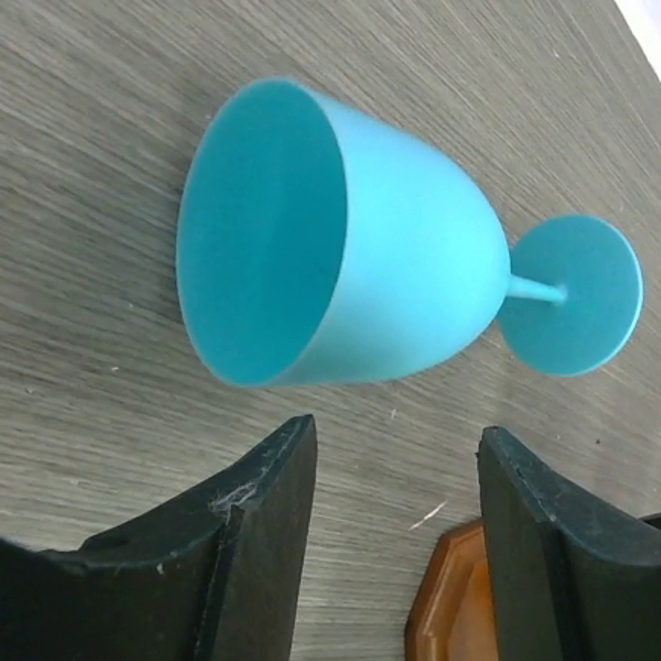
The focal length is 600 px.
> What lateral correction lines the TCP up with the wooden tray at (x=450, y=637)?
right 2.4 centimetres
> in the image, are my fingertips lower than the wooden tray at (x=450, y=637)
no
